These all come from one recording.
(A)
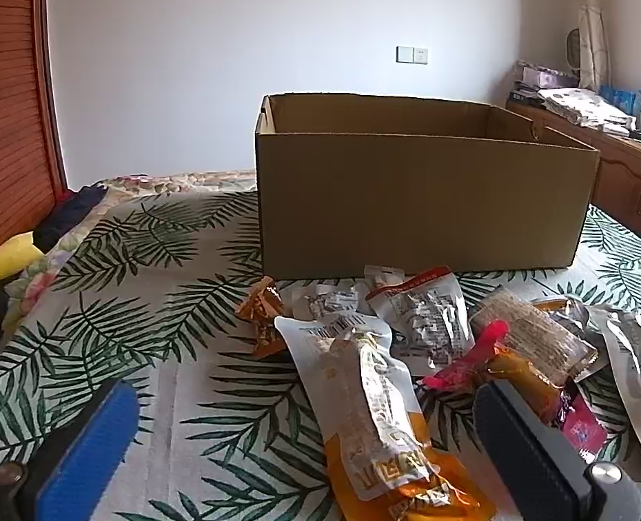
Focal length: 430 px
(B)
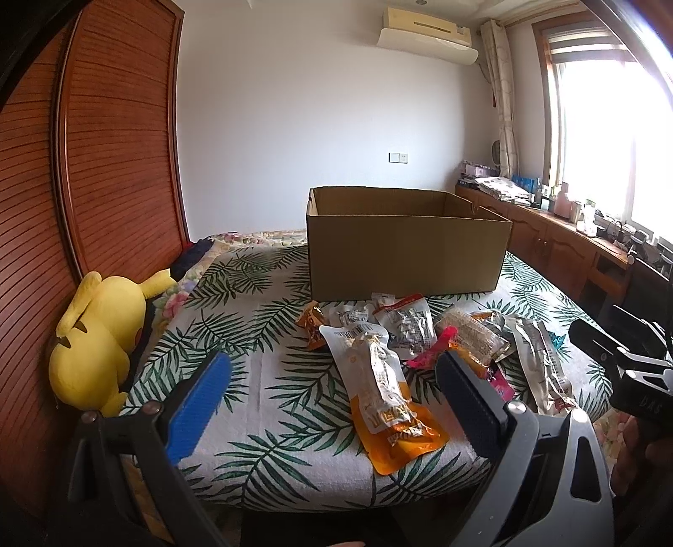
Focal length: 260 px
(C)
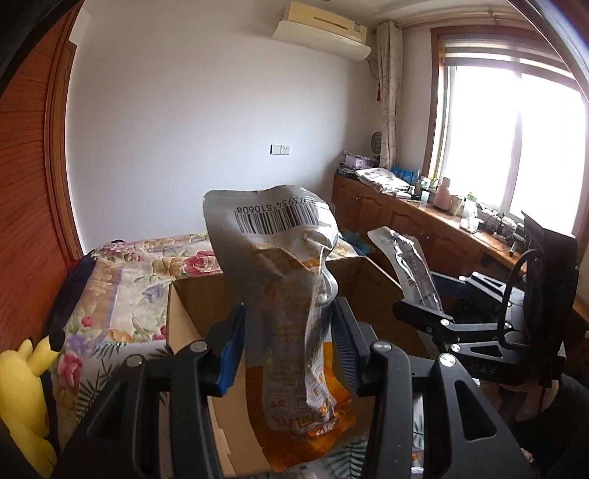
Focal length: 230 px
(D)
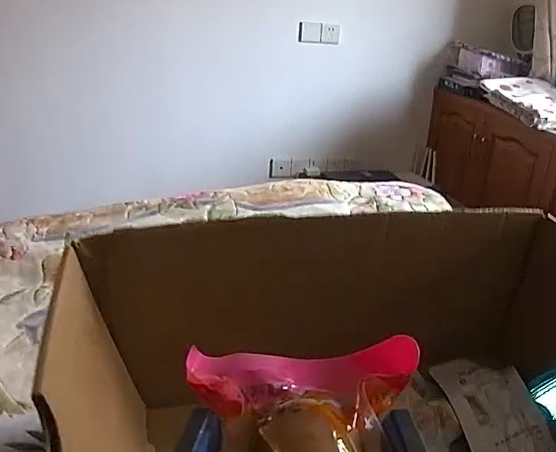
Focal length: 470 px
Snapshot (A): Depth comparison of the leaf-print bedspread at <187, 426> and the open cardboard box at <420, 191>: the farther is the open cardboard box.
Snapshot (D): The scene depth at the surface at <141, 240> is 0.226 meters.
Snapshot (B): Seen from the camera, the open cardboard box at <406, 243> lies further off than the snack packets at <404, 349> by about 0.056 meters.
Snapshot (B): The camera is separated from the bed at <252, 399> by 0.209 meters.
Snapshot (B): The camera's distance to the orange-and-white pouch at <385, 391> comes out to 0.195 meters.
